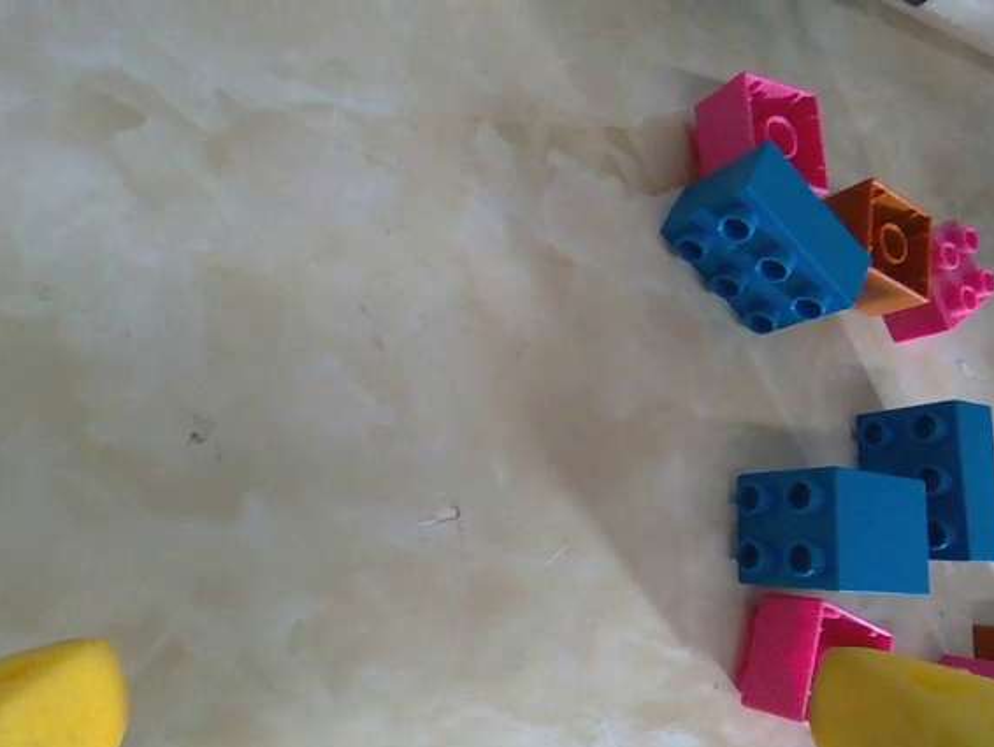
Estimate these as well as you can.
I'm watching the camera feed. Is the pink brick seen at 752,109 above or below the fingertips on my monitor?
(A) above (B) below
(A)
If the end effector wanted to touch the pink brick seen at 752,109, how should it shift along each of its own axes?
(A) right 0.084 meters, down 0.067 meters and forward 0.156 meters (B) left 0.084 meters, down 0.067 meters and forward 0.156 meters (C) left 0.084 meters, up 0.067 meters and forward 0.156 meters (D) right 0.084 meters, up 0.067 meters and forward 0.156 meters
(D)
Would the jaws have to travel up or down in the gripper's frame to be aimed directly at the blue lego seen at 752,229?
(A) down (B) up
(B)
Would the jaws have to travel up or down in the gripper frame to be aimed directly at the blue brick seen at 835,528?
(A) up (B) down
(B)
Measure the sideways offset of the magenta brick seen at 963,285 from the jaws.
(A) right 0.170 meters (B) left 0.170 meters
(A)
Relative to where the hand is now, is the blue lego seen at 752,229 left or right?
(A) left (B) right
(B)
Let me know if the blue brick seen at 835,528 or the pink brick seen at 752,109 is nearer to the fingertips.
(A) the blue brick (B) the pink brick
(A)
